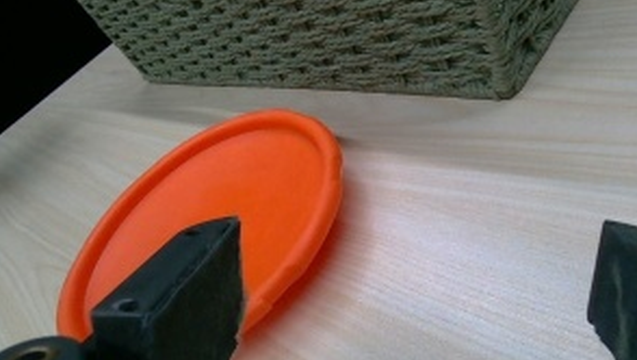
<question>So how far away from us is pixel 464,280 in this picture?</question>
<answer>~158 millimeters</answer>
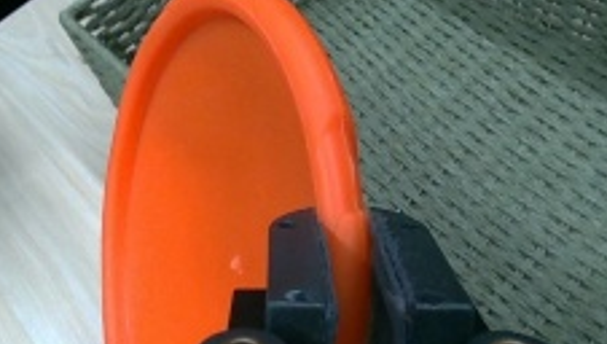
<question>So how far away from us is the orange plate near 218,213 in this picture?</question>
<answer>~208 millimeters</answer>
